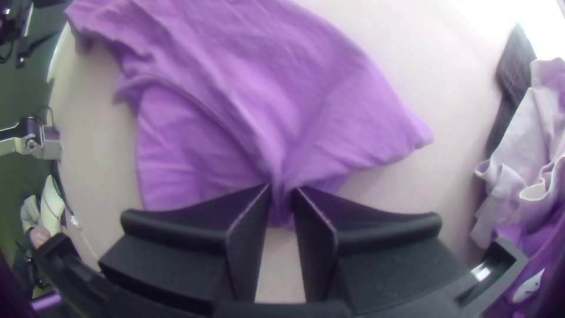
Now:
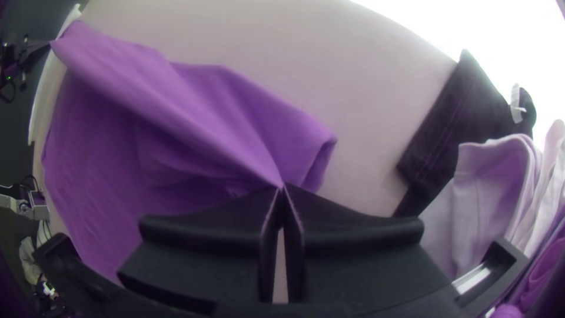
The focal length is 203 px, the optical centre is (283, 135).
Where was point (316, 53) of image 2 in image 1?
out of view
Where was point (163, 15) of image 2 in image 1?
out of view
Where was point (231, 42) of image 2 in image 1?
out of view
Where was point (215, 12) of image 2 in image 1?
out of view
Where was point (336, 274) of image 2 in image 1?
on the gripper
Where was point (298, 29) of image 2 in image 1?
out of view
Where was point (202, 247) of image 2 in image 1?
on the gripper
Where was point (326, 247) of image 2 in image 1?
on the gripper
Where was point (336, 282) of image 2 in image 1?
on the gripper
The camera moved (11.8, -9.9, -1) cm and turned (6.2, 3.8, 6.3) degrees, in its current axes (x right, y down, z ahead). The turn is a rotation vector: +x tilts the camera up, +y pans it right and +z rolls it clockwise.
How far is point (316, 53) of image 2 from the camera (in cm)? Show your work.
In image 1: out of view, so can't triangulate
Depth by eye ~ 16.8 cm
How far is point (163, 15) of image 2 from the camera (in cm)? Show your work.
In image 1: out of view, so can't triangulate
Depth by eye ~ 20.2 cm
